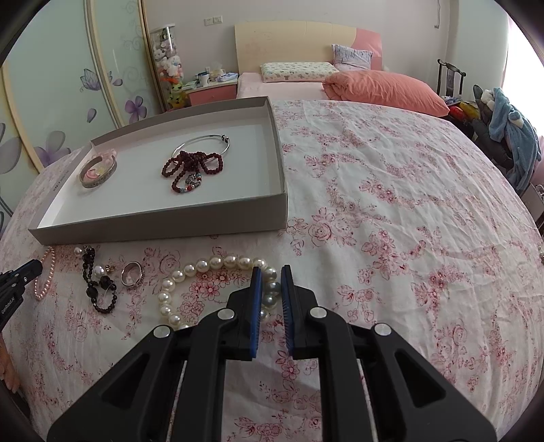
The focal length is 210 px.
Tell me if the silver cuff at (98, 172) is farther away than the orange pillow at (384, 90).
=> no
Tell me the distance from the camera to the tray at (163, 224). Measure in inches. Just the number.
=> 5.3
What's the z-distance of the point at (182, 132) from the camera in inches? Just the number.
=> 10.3
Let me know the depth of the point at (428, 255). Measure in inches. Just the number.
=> 5.0
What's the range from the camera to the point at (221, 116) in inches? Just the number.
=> 10.4
